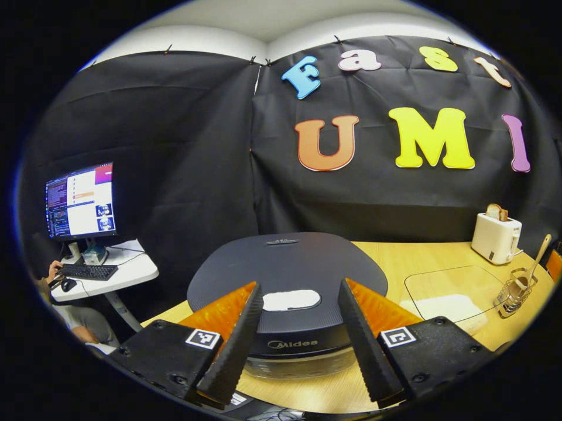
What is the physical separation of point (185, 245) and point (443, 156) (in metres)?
1.213

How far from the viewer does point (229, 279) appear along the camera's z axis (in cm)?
19.2

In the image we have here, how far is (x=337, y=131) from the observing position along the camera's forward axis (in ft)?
2.353

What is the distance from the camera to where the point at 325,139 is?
2.477ft

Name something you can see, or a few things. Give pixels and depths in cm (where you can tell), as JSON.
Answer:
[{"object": "white desk", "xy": [124, 270]}, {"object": "spoon", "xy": [538, 256]}, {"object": "container", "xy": [445, 297], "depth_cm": 24.1}, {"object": "white button", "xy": [291, 300], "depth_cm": 14.8}, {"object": "holder", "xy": [512, 292]}, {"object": "rice cooker", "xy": [287, 266], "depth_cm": 21.5}]

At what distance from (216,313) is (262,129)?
3.322 ft

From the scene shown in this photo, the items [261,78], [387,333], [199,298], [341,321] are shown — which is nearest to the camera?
[387,333]

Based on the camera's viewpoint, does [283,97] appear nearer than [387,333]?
No

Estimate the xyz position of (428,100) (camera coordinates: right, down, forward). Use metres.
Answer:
(0.540, -0.492, 0.415)

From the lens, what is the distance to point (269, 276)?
0.637 ft

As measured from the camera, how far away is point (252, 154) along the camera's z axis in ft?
3.181

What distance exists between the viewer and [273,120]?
0.895 m

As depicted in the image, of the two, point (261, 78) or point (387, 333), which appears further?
point (261, 78)

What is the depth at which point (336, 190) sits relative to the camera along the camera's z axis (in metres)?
0.737

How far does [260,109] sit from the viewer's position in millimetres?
923

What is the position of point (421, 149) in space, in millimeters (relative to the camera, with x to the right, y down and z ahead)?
(504, -261, 500)

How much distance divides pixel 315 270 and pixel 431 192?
60.9cm

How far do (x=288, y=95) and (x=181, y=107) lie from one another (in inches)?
22.63
